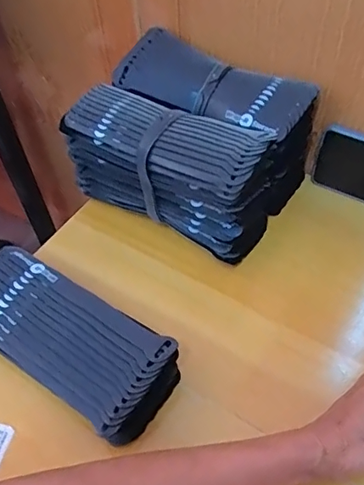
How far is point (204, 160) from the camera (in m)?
0.444
